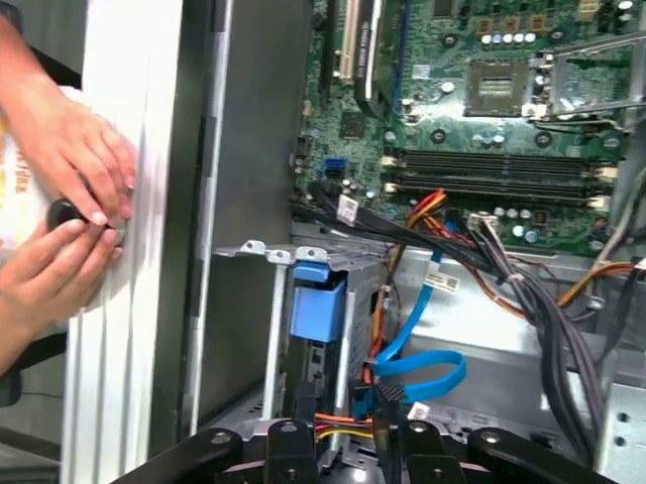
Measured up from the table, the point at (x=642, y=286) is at 95 mm.
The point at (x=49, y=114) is 50 mm above the table.
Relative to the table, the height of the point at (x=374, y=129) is 18 mm.
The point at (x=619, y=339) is 88 mm above the table.
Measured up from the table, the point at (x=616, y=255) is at 17 mm.
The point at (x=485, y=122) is 16 mm above the table.
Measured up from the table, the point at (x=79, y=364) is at 0 mm.
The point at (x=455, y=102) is 16 mm above the table.
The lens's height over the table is 350 mm.
